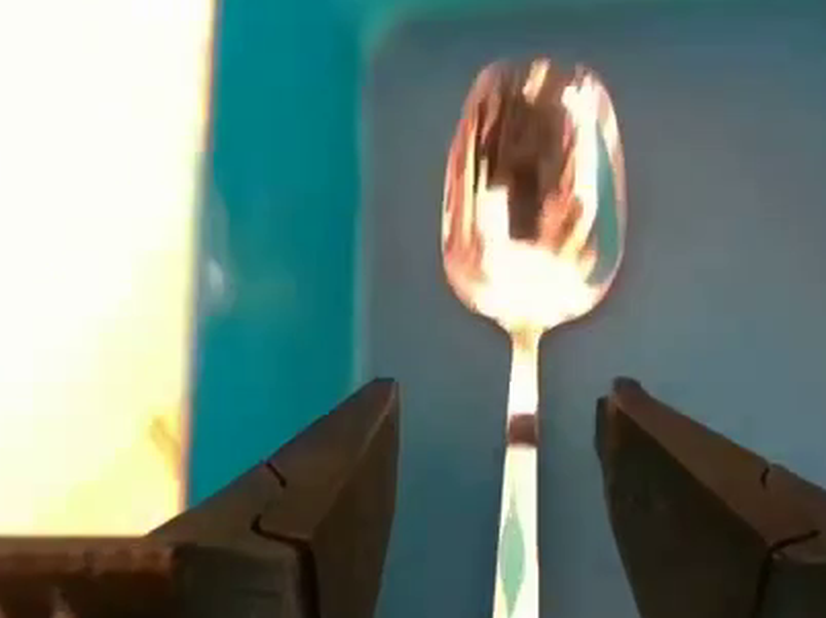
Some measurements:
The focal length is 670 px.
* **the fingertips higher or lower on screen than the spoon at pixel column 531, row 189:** lower
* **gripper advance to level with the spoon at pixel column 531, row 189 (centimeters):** 4.7
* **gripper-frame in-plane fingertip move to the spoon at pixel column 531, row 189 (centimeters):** 1.0 right; 2.7 up
